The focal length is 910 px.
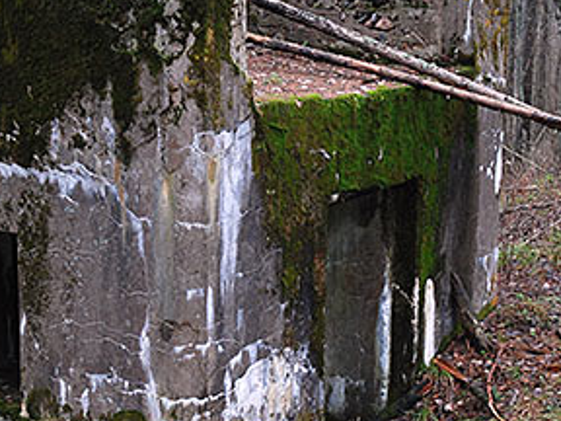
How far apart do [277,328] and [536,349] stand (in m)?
3.13

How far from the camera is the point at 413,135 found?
6799 mm

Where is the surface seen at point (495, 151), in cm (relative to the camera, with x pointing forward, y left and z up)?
(823, -191, 53)

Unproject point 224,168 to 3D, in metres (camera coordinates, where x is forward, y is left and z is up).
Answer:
(5.15, 0.32, 0.24)

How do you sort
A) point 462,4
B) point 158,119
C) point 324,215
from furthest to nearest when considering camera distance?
point 462,4
point 324,215
point 158,119

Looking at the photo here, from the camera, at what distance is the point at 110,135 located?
509 cm

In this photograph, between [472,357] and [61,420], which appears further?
[472,357]

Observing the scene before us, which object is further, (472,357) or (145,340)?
(472,357)

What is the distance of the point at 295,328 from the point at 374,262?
48.6 inches

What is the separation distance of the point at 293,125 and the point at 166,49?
1.06 m

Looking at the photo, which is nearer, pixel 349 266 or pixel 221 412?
pixel 221 412

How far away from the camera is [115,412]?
537 cm

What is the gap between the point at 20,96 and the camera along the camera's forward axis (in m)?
5.26

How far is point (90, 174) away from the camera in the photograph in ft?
17.0

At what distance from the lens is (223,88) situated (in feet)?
16.8

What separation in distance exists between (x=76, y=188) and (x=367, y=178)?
2.04 m

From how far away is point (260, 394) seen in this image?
563 centimetres

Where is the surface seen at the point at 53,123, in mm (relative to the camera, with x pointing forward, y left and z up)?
(5207, 1317, 503)

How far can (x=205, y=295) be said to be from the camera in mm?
5178

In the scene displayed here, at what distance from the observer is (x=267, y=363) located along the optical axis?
567 cm

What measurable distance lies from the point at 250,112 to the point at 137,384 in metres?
1.72

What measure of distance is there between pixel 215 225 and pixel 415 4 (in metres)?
3.27

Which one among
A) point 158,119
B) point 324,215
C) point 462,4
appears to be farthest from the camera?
point 462,4
